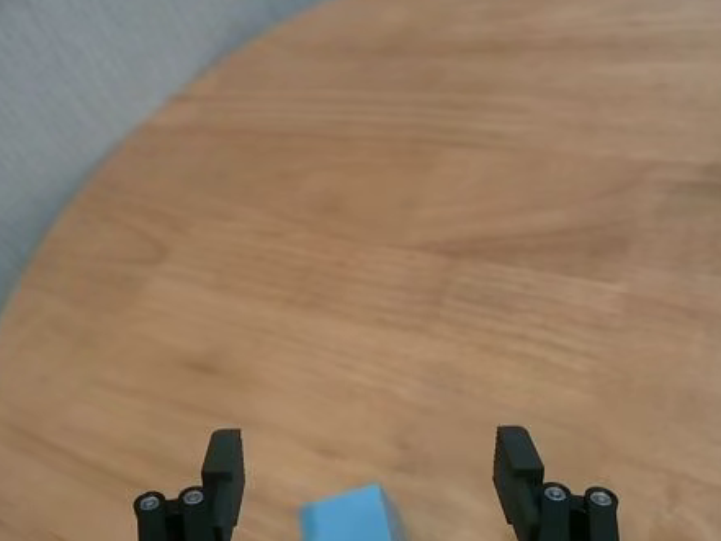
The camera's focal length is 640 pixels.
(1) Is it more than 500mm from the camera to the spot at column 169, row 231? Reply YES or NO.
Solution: NO.
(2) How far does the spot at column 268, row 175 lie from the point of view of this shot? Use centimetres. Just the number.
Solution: 39
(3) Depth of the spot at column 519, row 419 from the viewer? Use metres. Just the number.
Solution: 0.25
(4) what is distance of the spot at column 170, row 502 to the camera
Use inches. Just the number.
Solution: 6
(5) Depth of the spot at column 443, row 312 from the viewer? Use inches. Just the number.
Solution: 12
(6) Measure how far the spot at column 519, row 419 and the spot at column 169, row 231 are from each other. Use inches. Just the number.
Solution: 9
